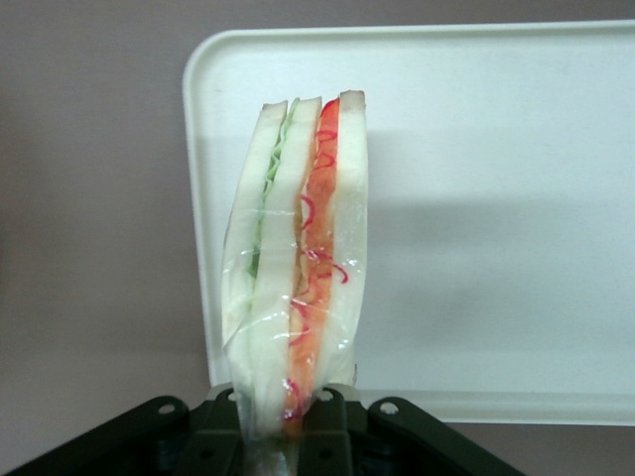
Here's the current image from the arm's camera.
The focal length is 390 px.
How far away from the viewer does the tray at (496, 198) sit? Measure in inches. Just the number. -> 9.9
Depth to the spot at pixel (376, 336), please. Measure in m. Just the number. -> 0.280
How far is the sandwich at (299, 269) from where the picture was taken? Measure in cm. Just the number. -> 12.5
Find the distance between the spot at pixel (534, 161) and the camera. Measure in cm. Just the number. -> 24.5
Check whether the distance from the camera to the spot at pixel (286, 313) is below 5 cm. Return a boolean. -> false
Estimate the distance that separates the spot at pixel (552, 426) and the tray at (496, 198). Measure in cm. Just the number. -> 18.4
